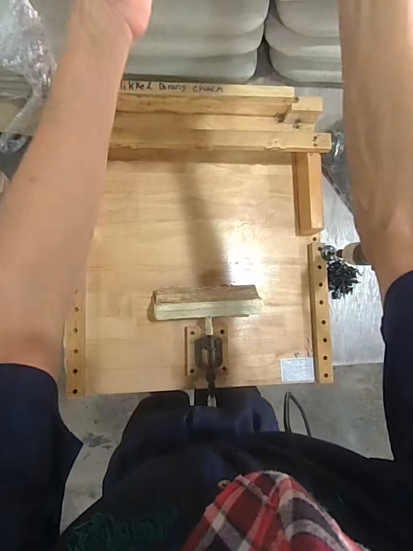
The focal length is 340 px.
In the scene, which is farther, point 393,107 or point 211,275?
point 211,275

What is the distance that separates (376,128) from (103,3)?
236mm

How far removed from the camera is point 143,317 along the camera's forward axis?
0.70 meters

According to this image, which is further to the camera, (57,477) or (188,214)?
(188,214)

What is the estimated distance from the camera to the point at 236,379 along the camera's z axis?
701 millimetres

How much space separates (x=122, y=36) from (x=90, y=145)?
0.310 ft

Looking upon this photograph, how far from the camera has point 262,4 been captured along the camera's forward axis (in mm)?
625

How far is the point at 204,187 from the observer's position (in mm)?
729

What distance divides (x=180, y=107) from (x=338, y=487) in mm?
704

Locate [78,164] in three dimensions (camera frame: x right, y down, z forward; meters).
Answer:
(-0.104, -0.090, 0.275)

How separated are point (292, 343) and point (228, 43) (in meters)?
0.63

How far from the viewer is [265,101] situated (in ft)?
2.38

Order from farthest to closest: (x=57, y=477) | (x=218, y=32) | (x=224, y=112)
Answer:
(x=224, y=112) → (x=218, y=32) → (x=57, y=477)

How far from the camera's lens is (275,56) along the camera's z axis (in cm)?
76.8

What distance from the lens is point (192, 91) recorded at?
68.6 cm

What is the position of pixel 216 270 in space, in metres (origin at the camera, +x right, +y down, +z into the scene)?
(0.021, -0.010, 0.726)

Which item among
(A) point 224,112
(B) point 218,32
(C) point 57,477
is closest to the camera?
(C) point 57,477

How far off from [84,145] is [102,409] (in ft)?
4.31

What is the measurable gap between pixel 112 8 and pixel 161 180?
460mm

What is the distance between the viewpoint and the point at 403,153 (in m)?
0.27

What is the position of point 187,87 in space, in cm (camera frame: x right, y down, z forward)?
(-3.9, -38.0, 68.2)

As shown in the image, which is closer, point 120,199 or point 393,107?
point 393,107

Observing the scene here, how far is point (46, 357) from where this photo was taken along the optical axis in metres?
0.25
